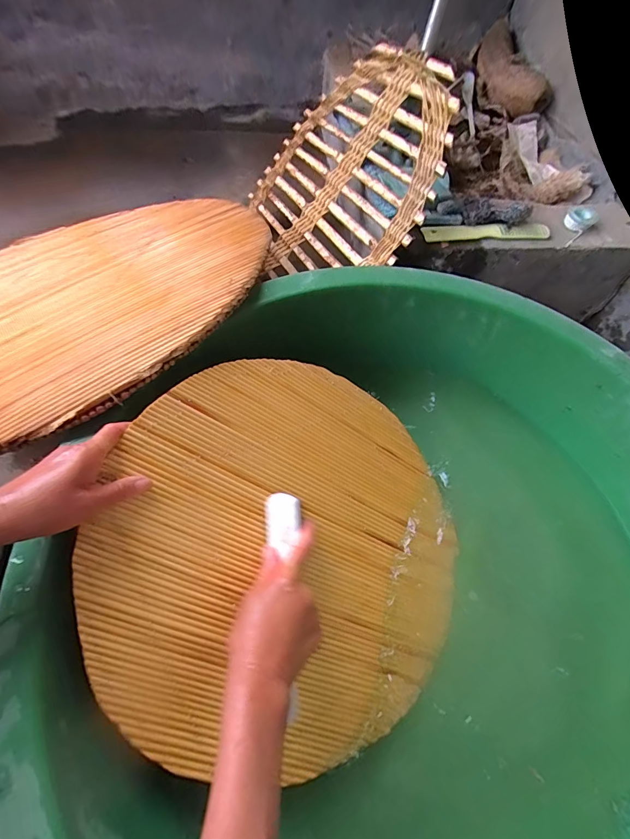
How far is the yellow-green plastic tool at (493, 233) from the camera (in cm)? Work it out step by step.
Opposite edges: (422, 235), (550, 231)
Physical span parallel to the image plane ≈ 20.2 cm
Span in the image = sqrt((550 - 422)^2 + (235 - 231)^2) = 128 px
Focal length ≈ 380 px
Depth = focal length * physical span / span in the image = 380 * 20.2 / 128 = 60.0 cm
